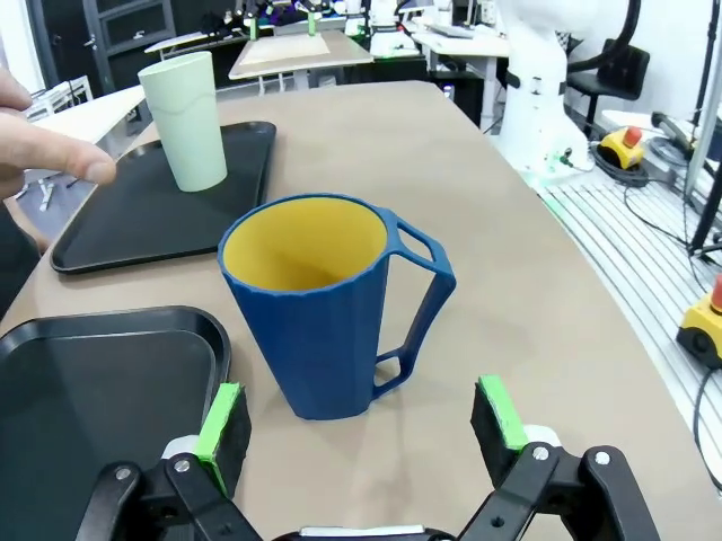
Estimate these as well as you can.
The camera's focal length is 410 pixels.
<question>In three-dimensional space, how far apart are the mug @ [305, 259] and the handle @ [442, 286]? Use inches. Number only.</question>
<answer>3.2</answer>
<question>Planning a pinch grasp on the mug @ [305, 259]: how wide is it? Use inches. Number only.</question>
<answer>3.8</answer>
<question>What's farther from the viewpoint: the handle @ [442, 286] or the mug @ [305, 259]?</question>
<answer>mug</answer>
